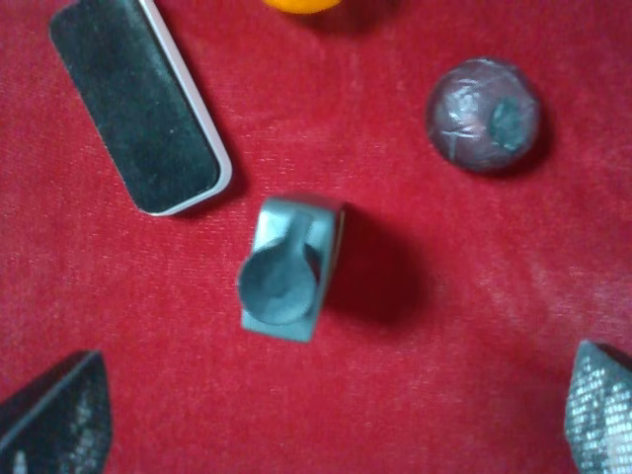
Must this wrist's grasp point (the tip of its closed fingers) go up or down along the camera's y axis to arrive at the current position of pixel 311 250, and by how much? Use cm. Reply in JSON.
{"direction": "up", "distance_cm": 2.4}

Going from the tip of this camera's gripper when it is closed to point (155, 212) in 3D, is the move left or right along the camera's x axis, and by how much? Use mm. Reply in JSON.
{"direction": "left", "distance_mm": 96}

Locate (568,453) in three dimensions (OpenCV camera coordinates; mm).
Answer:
(153, 132, 372)

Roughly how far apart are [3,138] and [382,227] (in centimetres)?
24.2

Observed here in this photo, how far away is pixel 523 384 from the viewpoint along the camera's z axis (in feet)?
1.208

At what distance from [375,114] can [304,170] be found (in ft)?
0.176

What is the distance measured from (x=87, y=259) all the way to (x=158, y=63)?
0.437ft

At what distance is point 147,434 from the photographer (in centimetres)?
39.3

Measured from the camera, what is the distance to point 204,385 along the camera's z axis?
0.385 meters

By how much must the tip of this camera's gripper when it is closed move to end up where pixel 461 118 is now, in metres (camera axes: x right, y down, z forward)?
(0.069, -0.090, 0.184)

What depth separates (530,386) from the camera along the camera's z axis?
0.368 m

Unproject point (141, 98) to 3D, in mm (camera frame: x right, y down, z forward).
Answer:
(-98, -77, 336)

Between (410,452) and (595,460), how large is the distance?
10.95 inches

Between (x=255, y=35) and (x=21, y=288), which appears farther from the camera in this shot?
(x=21, y=288)

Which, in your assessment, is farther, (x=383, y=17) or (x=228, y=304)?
(x=228, y=304)

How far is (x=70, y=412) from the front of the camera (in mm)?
105

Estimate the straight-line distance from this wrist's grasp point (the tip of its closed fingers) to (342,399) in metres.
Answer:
0.269

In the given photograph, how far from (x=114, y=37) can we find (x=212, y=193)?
100 mm

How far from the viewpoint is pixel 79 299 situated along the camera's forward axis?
386 mm

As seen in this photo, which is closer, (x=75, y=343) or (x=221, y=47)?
(x=221, y=47)

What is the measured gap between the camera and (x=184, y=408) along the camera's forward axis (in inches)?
15.30

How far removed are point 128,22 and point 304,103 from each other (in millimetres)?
106

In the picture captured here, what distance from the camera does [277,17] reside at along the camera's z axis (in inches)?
13.98

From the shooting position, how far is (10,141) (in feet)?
1.240

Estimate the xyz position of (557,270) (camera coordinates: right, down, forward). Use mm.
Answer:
(141, 19, 358)
